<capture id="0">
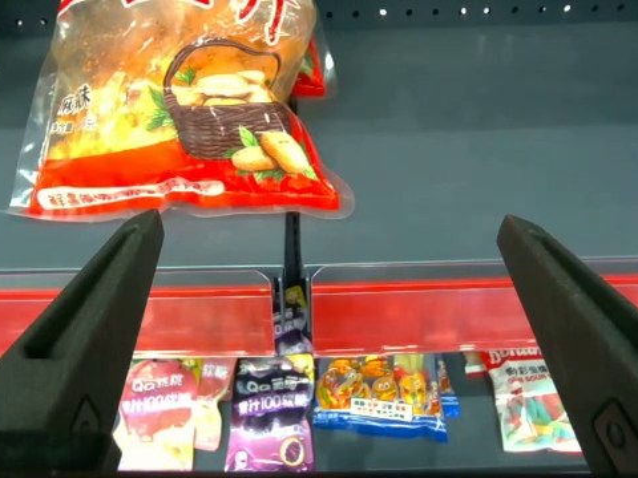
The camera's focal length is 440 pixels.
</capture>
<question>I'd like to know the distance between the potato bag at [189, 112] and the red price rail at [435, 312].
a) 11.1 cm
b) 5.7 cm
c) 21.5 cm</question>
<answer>c) 21.5 cm</answer>
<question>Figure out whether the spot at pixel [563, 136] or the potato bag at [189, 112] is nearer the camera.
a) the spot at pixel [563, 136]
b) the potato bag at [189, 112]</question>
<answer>b) the potato bag at [189, 112]</answer>
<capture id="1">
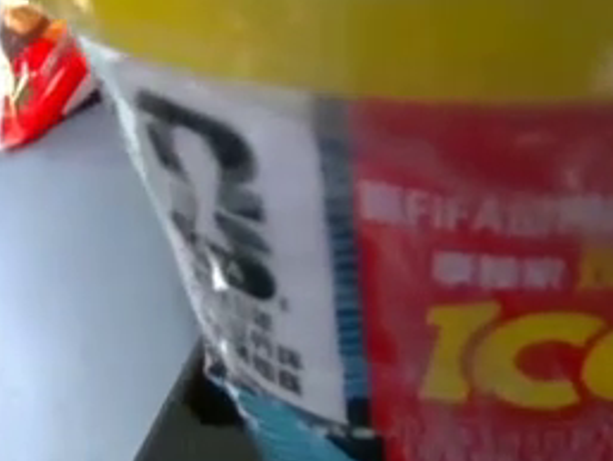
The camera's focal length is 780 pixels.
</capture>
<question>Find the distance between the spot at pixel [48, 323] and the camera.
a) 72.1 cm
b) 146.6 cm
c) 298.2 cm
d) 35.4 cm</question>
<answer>d) 35.4 cm</answer>
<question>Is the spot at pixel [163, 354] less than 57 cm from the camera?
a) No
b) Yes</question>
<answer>b) Yes</answer>
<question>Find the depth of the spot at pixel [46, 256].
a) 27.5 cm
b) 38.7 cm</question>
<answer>b) 38.7 cm</answer>
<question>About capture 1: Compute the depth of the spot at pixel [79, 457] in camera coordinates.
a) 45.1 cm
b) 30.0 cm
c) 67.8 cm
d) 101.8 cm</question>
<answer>b) 30.0 cm</answer>
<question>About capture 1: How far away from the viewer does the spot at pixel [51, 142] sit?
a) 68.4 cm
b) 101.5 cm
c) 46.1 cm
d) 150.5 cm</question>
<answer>c) 46.1 cm</answer>
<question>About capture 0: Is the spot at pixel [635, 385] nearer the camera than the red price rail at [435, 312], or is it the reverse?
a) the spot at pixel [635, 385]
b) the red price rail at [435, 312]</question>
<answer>a) the spot at pixel [635, 385]</answer>
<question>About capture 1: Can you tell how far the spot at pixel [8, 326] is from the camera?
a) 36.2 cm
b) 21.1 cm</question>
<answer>a) 36.2 cm</answer>
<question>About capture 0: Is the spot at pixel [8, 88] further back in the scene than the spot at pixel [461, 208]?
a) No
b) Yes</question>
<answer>b) Yes</answer>
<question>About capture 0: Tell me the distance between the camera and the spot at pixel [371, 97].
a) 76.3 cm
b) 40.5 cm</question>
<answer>b) 40.5 cm</answer>
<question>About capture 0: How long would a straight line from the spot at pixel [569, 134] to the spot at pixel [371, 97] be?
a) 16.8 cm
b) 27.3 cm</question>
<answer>a) 16.8 cm</answer>
